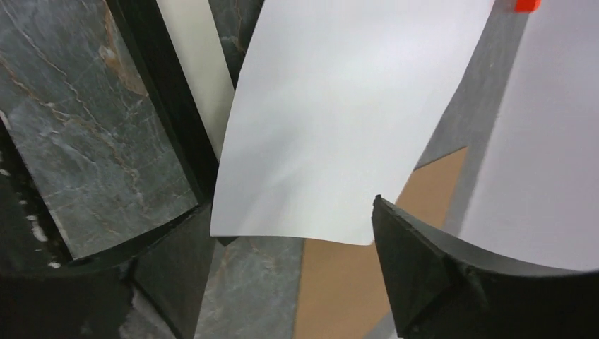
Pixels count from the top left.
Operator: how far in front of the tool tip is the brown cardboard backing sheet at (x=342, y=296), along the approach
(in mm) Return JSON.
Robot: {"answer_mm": 42}
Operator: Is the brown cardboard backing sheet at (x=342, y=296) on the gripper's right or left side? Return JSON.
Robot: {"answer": "right"}
